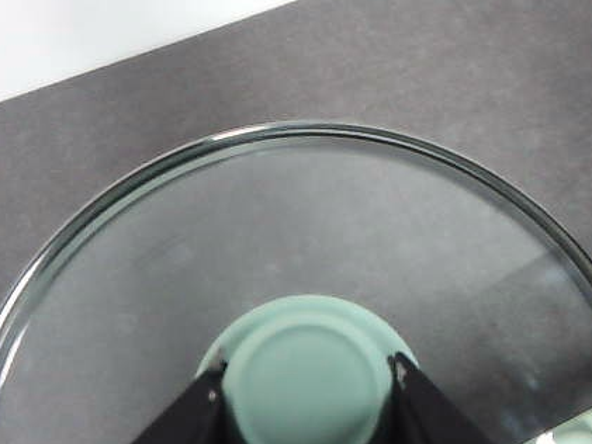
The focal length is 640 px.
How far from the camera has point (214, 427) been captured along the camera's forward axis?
0.327 ft

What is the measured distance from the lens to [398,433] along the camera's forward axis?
0.104 meters

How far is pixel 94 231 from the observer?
16.7 centimetres

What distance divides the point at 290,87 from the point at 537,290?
23.5 centimetres

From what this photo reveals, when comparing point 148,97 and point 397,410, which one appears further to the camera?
point 148,97

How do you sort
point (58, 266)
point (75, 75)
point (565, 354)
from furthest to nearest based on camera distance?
point (75, 75) → point (565, 354) → point (58, 266)

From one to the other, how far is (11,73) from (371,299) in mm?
307

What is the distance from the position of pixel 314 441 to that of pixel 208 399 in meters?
0.018

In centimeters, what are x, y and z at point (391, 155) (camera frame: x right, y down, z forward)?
(2.7, -1.9, 17.9)

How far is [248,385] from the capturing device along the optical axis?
105 mm

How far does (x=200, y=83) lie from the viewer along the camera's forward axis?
498 mm

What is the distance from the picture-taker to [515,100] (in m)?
0.487

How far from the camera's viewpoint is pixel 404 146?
177mm

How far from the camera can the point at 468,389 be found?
0.392 m

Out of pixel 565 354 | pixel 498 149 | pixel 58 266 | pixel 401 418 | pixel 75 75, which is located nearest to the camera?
pixel 401 418

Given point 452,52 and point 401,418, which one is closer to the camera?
point 401,418

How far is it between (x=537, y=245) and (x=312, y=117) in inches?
12.95

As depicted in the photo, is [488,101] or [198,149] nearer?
[198,149]

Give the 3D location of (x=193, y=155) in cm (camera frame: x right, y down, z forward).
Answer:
(-2.8, -1.8, 17.4)

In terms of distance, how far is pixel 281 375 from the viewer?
106 millimetres

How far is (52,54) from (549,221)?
409 millimetres

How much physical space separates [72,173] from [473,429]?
0.421 metres

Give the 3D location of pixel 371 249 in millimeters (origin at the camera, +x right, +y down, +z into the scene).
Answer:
(50, 18, 420)
